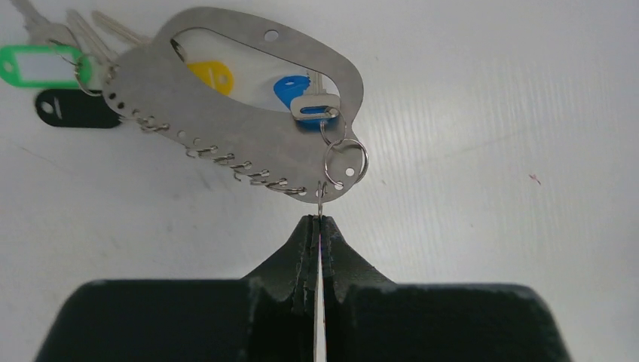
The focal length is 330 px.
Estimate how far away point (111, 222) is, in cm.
21.6
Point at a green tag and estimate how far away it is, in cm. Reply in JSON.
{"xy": [34, 68], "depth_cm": 19.1}
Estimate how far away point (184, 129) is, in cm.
17.6
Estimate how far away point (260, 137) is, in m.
0.167
